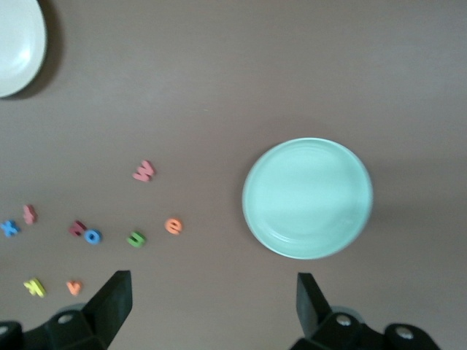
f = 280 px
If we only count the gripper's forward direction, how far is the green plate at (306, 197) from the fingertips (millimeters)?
296 mm
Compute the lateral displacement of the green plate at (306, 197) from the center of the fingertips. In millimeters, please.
right: 130 mm
